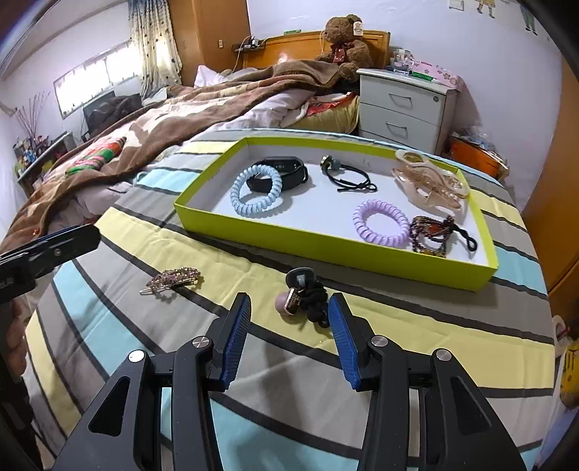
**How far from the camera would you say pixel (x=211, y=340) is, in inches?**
The depth is 3.1 in.

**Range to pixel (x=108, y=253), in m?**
About 0.197 m from the camera.

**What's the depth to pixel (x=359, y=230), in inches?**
That's 7.1 in.

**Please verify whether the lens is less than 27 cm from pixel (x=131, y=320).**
yep

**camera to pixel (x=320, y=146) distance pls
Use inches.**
Pixel (x=320, y=146) sits about 9.8 in away.

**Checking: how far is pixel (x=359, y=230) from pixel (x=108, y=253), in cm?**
Straight line: 27.1 cm.

